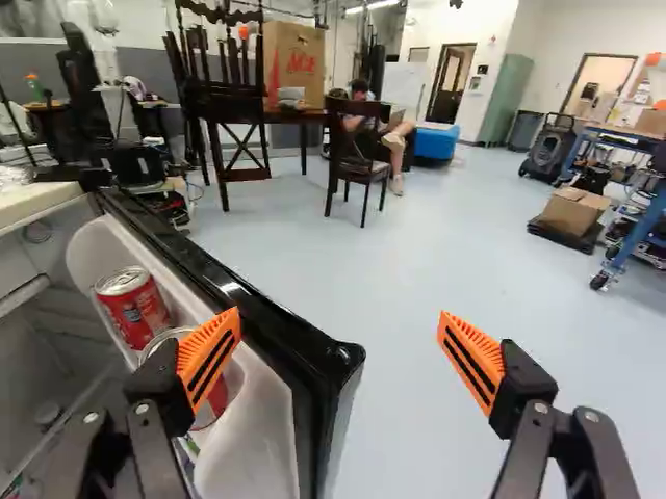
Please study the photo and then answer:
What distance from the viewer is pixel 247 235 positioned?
1825 mm

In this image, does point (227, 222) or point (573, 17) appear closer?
point (227, 222)

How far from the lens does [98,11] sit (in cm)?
120.1

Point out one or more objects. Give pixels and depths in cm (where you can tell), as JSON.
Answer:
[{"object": "wooden chair", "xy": [355, 151]}, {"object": "green cabinet", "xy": [508, 99], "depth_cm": 598.5}]

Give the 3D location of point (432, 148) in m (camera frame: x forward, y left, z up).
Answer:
(3.904, -1.392, 1.777)

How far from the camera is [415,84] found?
6.09 m

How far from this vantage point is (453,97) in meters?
6.41

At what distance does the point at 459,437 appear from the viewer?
84.2 cm

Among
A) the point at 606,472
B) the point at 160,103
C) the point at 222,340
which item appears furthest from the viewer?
the point at 160,103

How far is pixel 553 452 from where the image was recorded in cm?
10.2

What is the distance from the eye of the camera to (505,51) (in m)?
5.24

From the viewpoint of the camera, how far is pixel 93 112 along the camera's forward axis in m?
1.84

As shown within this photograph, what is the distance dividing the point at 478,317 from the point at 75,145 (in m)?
3.35

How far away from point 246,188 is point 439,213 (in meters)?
2.01

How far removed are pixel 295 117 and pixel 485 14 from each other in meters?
6.43

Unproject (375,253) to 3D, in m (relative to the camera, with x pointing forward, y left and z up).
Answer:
(1.770, -0.221, 0.052)

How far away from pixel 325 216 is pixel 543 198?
3018 mm

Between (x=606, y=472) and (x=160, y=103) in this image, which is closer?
(x=606, y=472)
